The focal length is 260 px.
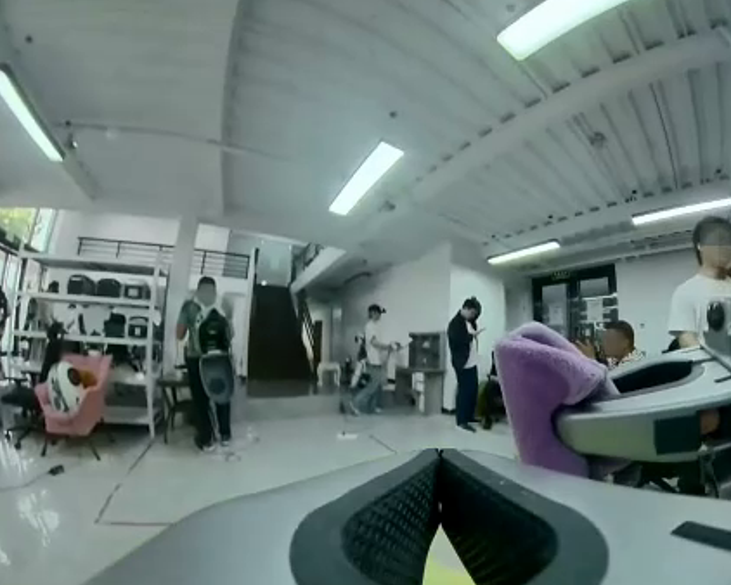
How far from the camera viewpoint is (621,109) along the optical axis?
137.0cm

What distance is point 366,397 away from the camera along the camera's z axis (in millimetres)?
4346

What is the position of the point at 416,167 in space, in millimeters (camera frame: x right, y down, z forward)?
(542, -1495, 2933)

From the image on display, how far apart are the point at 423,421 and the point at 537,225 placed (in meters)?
3.81

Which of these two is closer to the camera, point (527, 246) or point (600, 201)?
point (600, 201)

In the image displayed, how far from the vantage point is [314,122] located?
240.9 centimetres

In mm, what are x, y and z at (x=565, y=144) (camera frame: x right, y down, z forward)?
(1939, -1633, 2019)

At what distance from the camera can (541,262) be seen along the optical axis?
182.95 inches

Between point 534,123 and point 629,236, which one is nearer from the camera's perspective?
point 534,123

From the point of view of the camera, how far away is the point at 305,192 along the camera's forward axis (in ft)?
11.92

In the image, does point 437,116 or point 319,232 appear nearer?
point 437,116

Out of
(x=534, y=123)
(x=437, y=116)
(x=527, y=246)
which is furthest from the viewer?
(x=527, y=246)

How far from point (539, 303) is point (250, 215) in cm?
579.4

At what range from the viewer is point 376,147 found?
6.829ft

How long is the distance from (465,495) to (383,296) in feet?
17.84

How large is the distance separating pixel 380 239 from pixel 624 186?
397.0 cm

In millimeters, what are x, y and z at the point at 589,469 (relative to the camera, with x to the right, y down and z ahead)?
(110, 92, 83)

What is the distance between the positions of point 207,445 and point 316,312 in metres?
3.76

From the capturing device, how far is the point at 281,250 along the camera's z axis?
5.73m

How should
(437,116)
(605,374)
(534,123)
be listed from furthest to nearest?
1. (437,116)
2. (534,123)
3. (605,374)

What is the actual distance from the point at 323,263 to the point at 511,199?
3682mm

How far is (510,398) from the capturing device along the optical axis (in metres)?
0.12

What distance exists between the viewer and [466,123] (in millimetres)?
2171
